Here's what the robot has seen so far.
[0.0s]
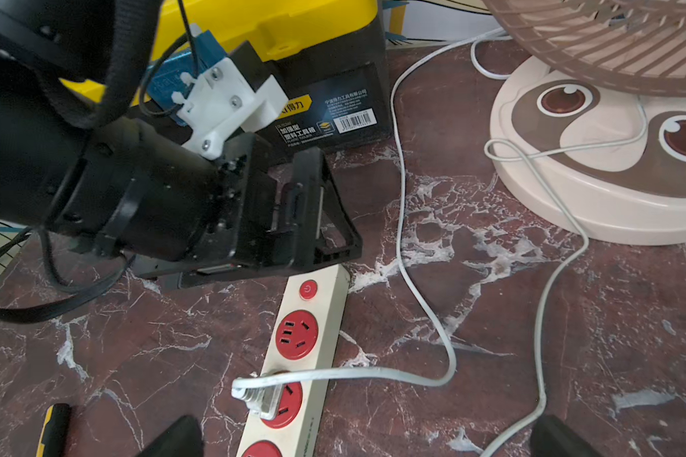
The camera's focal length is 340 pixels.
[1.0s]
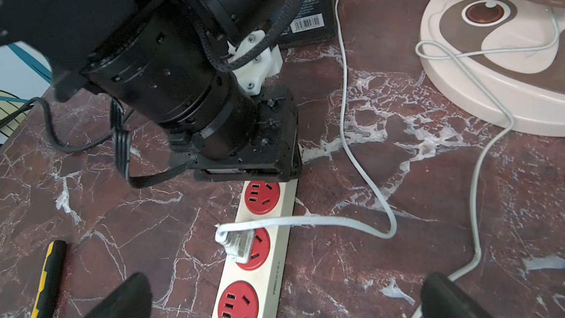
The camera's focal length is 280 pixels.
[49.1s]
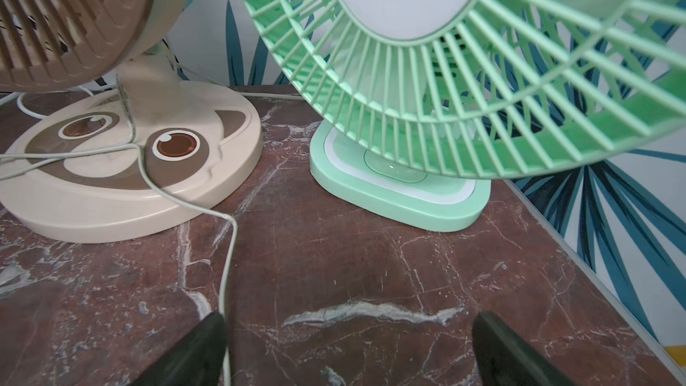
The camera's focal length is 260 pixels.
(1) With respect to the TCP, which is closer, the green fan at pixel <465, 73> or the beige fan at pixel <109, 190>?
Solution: the green fan
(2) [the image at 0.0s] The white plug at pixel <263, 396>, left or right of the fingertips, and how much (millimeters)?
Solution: left: 72 mm
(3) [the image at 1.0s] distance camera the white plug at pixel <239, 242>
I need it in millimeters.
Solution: around 243 mm
